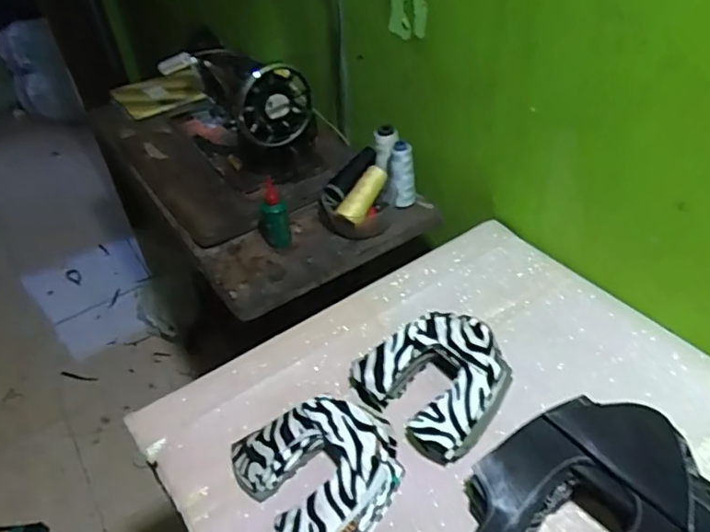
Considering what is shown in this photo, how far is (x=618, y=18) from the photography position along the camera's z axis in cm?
61.9

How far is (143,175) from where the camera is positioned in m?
1.13

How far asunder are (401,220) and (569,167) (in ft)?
0.91

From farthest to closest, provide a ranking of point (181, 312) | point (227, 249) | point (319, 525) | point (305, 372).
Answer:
point (181, 312) > point (227, 249) > point (305, 372) > point (319, 525)

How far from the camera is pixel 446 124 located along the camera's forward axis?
3.140 feet

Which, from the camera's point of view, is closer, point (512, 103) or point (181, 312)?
point (512, 103)

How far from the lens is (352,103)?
1169 mm

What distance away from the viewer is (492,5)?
73.3 centimetres

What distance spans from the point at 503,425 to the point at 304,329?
28.5 centimetres

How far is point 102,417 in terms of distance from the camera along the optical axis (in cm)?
157.7

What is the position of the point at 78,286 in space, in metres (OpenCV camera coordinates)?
(-0.992, 0.074, 2.058)

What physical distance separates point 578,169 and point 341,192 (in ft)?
1.17

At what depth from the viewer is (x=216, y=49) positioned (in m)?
1.10

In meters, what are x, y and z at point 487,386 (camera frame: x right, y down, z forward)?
(0.147, 0.133, 0.641)

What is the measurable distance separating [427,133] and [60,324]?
5.061ft

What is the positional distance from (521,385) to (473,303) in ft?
0.49

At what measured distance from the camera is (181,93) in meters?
1.33

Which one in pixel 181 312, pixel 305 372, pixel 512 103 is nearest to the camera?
pixel 305 372

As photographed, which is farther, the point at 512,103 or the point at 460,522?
the point at 512,103

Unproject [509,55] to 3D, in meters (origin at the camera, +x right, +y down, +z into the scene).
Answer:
(0.206, -0.280, 0.772)

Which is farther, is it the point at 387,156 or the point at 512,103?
the point at 387,156

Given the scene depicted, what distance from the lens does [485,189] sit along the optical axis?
3.148 feet

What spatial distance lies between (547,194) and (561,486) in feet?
1.41
